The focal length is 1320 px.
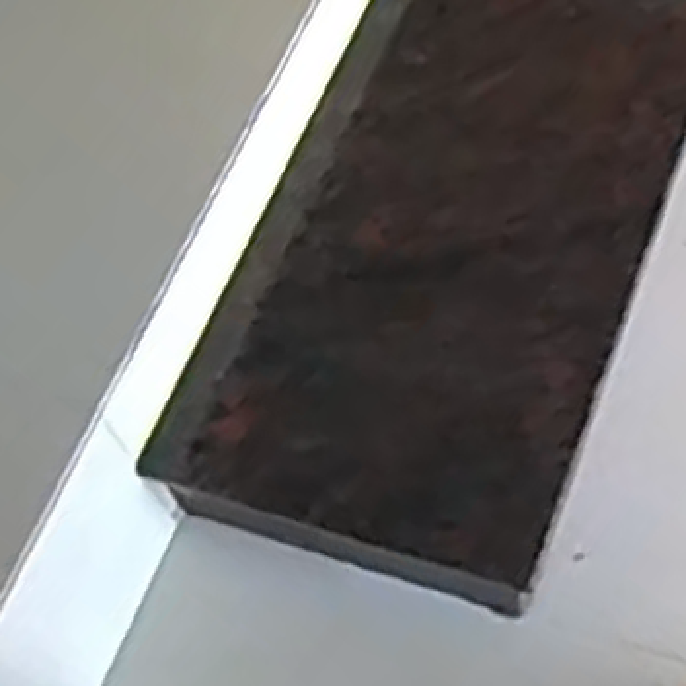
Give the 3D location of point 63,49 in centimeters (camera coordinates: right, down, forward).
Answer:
(-33.2, -34.9, 166.7)

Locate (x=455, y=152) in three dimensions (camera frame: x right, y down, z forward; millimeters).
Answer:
(121, -202, 1430)

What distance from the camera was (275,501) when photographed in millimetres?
1258

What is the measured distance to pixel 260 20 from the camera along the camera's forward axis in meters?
1.532

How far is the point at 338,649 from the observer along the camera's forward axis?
130.6 cm

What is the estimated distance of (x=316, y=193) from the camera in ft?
4.693

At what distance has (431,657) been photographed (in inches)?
50.83

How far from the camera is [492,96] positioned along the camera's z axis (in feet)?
4.667

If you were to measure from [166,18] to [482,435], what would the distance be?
66.4 centimetres

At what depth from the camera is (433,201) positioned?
143.0 centimetres

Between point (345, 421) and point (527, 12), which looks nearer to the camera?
point (345, 421)

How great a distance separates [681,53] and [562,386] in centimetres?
44.5

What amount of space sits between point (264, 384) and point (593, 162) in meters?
0.418

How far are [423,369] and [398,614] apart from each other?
247mm

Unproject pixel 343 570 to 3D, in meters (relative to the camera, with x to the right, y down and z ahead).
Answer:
(0.001, 0.230, 1.334)

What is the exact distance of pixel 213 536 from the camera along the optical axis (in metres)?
1.350

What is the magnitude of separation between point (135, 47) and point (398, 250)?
0.437 metres

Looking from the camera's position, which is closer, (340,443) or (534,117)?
(340,443)

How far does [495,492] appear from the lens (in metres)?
1.226

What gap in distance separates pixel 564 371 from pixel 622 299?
109 mm
